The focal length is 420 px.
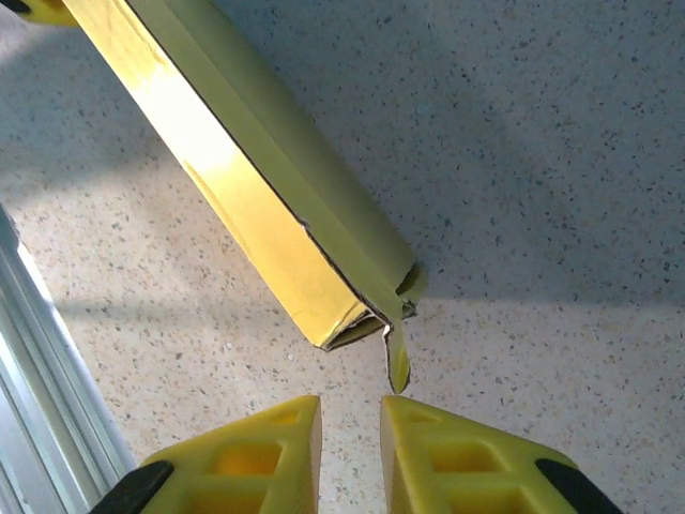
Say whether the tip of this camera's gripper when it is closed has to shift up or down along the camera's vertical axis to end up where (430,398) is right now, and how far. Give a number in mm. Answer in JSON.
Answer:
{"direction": "down", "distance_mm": 47}

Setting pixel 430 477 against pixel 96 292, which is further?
pixel 96 292

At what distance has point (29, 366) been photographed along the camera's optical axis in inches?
11.40

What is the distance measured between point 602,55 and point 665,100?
0.144 ft

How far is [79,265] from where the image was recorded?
0.29m

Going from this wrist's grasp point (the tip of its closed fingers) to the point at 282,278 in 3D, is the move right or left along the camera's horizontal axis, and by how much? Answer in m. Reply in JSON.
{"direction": "left", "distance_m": 0.022}

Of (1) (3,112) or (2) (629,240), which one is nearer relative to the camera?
(2) (629,240)

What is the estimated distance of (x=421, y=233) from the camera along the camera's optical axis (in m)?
0.26

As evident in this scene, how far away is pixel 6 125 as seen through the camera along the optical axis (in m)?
0.30

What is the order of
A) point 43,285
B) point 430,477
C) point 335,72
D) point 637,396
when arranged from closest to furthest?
point 430,477
point 637,396
point 335,72
point 43,285

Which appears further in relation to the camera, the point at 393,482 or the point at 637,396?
the point at 637,396

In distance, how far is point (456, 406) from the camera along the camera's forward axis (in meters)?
0.25

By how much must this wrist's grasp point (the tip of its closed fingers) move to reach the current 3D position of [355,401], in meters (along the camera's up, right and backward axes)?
(-0.050, 0.006, -0.162)

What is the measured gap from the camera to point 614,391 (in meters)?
0.23

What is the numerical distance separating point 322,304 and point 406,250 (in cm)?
12.7

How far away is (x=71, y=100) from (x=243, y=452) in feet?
1.06

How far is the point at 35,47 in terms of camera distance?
0.999 ft

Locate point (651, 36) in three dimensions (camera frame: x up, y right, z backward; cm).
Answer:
(13.1, 17.9, -24.2)

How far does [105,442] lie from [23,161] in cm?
20.9

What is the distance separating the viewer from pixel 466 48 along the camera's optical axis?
258 mm

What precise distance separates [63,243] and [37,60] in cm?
13.8

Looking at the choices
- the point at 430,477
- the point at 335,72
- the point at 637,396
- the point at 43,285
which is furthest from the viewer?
the point at 43,285

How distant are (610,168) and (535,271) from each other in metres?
0.07

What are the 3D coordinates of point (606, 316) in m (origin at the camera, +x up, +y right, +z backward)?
(-0.031, 0.149, -0.237)

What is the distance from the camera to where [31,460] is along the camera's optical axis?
28.4 centimetres

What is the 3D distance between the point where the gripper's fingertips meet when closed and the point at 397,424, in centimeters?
2.1

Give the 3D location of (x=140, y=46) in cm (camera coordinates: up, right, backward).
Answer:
(7.4, -7.0, -14.4)
